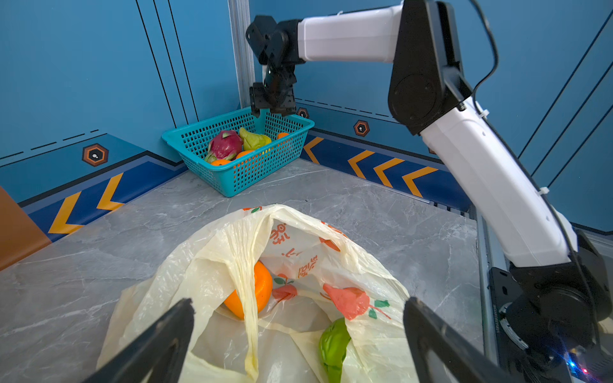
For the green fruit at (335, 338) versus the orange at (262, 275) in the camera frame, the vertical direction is down.
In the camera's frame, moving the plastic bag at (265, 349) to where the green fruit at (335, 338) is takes 9 centimetres right, 4 centimetres up and 4 centimetres back.
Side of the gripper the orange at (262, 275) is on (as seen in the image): left
